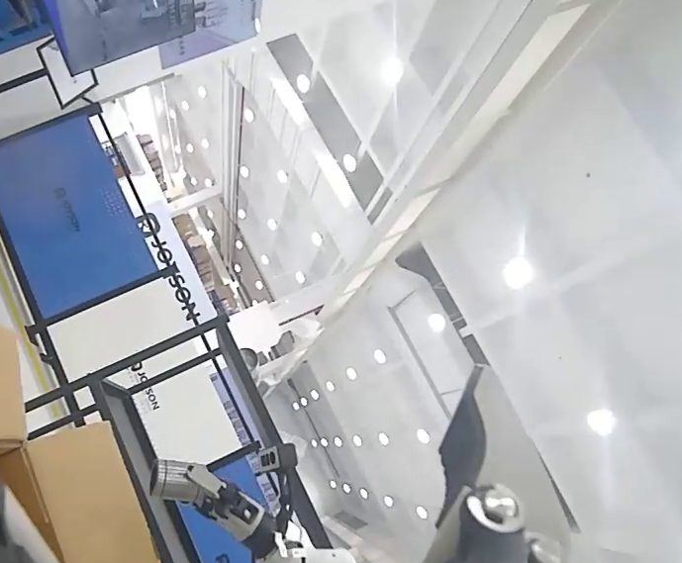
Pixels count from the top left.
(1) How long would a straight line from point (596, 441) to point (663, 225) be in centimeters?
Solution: ~219 cm.
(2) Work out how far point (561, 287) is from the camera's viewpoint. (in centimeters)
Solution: ~521 cm.
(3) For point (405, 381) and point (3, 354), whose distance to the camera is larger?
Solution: Point (405, 381).
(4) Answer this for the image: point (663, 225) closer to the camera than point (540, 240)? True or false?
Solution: True.
